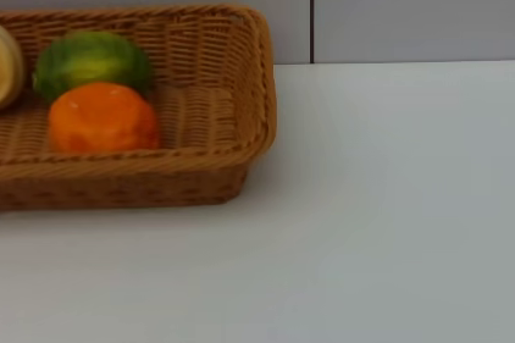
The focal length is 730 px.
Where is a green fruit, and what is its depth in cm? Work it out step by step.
Location: (84, 57)
Edges: (35, 69), (148, 58)
Apparent size = √((148 − 35)² + (69 − 58)²) = 114 px
Actual size ≈ 8.2 cm
Depth = focal length × actual size ÷ apparent size = 730 × 8.2 ÷ 114 = 52.5 cm
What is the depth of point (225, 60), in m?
0.62
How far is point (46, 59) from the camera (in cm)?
54.8
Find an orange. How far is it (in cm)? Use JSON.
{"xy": [98, 116], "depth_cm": 50.3}
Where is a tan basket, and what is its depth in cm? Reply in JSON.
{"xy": [212, 98], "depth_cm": 61.7}
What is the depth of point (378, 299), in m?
0.48
